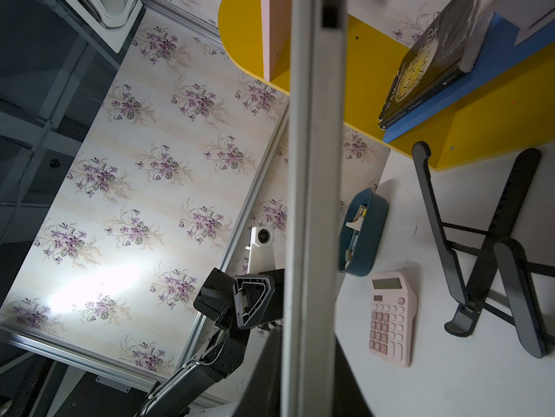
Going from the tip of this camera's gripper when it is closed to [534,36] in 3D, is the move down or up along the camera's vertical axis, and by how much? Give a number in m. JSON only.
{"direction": "up", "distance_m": 0.193}

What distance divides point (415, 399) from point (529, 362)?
16.9 cm

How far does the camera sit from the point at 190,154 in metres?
0.820

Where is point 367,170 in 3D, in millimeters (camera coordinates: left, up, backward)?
(-336, 130, -837)

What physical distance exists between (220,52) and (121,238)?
669 millimetres

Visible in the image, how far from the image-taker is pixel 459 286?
283 millimetres

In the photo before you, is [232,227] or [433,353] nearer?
[433,353]

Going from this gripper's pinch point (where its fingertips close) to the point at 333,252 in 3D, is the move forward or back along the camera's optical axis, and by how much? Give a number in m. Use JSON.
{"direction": "back", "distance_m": 0.044}

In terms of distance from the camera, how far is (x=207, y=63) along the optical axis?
2.713 ft

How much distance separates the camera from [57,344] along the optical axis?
2.561 feet

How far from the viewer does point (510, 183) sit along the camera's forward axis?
30.0 cm

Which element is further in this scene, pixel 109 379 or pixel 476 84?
pixel 109 379

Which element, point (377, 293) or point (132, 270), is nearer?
point (377, 293)

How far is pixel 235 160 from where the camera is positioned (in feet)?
2.707

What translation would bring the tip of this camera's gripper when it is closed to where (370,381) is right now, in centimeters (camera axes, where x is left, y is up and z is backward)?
(-17.1, -25.9, -34.0)

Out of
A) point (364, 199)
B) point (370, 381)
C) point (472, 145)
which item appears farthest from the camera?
point (364, 199)

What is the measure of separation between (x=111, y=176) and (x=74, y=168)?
11.1 centimetres

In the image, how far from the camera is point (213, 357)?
42.2 centimetres

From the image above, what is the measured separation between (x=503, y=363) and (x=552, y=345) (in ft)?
0.169

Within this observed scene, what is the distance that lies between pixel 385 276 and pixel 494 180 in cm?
23.6

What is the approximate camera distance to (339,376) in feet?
0.207

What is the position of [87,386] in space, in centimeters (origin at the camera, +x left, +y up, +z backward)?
(61.0, -53.5, -81.4)

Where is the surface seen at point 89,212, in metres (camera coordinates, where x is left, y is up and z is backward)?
(0.595, -0.011, -0.800)

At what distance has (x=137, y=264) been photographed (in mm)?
803

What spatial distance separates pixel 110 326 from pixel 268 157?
0.717 meters

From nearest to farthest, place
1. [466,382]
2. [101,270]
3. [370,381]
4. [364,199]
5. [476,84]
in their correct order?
[476,84], [466,382], [370,381], [364,199], [101,270]

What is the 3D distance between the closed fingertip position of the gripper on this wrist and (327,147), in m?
0.077
